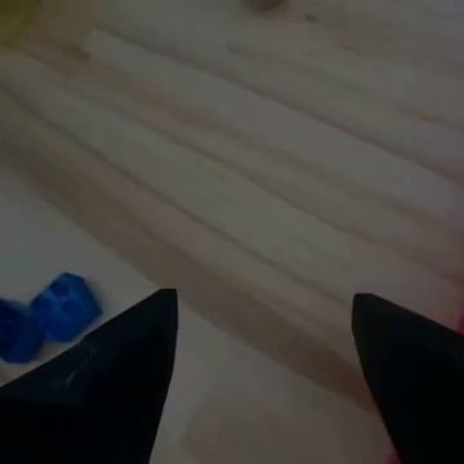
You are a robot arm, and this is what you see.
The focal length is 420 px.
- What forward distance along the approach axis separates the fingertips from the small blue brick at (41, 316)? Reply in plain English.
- The approach depth from the fingertips to the small blue brick at (41, 316) is about 13.2 cm.
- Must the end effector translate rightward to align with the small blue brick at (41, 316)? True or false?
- False.
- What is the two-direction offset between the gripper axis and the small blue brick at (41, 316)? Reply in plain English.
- The in-plane displacement from the gripper axis to the small blue brick at (41, 316) amounts to 13.0 cm to the left and 8.6 cm down.
